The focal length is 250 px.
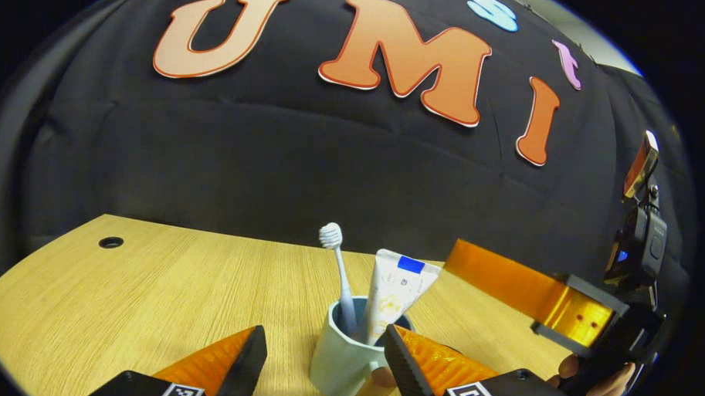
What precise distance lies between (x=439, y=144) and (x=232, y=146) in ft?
1.48

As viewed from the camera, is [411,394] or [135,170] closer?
[411,394]

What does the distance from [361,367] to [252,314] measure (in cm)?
20.1

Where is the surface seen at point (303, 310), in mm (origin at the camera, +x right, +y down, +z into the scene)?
(-73, 191, 329)

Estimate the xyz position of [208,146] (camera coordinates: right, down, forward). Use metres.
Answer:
(-0.288, -0.132, 0.435)

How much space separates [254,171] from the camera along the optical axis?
47.4 cm

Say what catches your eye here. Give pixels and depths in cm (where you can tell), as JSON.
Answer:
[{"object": "white toothbrush", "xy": [347, 300], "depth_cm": 20.7}, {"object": "pale blue cup", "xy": [337, 363], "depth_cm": 17.0}, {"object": "white toothpaste tube", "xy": [399, 289]}, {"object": "wooden desktop", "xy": [156, 297], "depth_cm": 24.8}]

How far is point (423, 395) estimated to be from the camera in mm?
63

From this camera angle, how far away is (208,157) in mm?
442

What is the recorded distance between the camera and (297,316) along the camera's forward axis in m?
0.31

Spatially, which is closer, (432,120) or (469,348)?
(469,348)

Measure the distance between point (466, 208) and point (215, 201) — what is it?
0.61m

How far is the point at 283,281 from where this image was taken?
15.65 inches

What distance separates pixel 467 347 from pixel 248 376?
1.162ft

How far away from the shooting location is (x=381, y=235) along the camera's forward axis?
581 mm

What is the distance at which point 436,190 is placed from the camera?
0.57m

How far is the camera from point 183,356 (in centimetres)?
17.2

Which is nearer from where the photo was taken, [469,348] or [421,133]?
[469,348]
